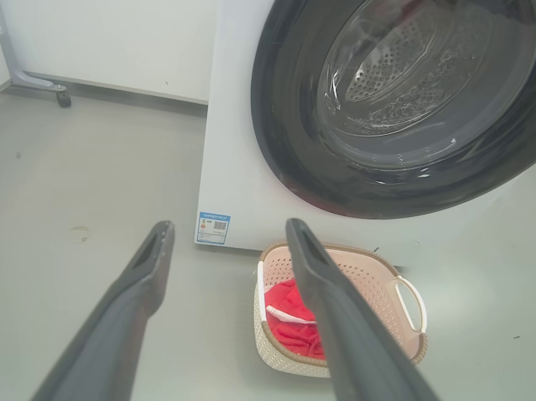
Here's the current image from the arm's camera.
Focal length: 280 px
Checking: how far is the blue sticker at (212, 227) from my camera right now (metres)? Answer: ~0.662 m
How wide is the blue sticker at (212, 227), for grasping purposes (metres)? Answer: ~0.071 m
